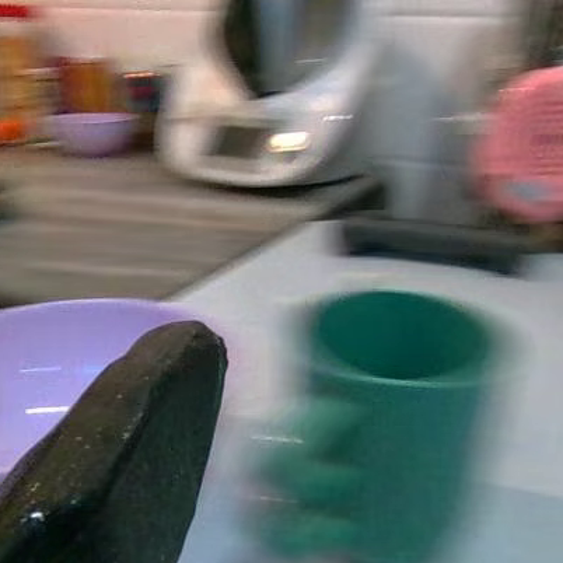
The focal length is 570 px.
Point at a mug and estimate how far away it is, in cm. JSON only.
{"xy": [385, 422], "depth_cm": 18.3}
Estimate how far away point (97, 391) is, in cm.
7.2
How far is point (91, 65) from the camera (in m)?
1.061
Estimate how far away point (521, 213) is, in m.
0.601
